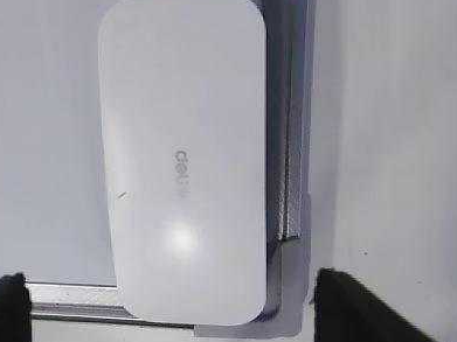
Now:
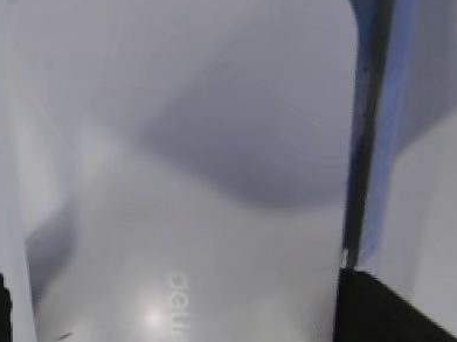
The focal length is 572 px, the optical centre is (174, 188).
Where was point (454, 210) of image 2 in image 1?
[356, 146]
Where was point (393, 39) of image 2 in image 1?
[305, 41]
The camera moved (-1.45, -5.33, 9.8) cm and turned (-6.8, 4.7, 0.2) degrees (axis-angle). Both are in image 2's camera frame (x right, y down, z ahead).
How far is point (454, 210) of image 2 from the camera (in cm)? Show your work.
Match in image 1: (356, 146)
Lens distortion: small
Without the rotation = (356, 146) rotated by (6.8, -4.7, -0.2) degrees = (308, 78)
Disparity in x = 308 - 454 = -146 px
Pixels from centre = 308 - 174 = 134 px
Depth = (focal length * move right - pixels from centre * move ahead) / disparity = (572 * (-1.45) - 134 * 9.8) / (-146) = (-829.4 - 1313.2) / (-146) = -2142.6 / (-146) = 14.7 cm
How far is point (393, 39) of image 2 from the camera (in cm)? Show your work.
Match in image 1: (305, 41)
Lens distortion: small
Without the rotation = (305, 41) rotated by (6.8, -4.7, -0.2) degrees = (260, -31)
Disparity in x = 260 - 393 = -133 px
Pixels from centre = 260 - 174 = 86 px
Depth = (focal length * move right - pixels from centre * move ahead) / disparity = (572 * (-1.45) - 86 * 9.8) / (-133) = (-829.4 - 842.8) / (-133) = -1672.2 / (-133) = 12.6 cm
